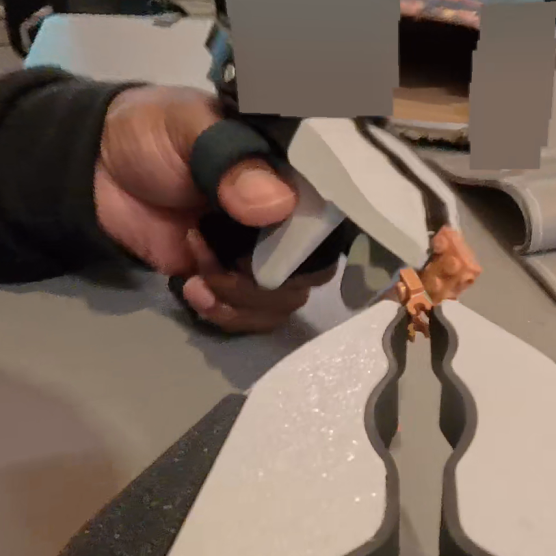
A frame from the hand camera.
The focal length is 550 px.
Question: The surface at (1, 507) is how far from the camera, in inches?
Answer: 9

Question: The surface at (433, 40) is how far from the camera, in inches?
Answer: 24

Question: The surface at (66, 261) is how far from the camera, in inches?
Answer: 13

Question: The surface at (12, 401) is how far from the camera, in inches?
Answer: 10

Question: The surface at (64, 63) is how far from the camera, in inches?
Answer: 25

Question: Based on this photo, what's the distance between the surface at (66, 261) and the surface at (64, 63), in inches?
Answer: 14

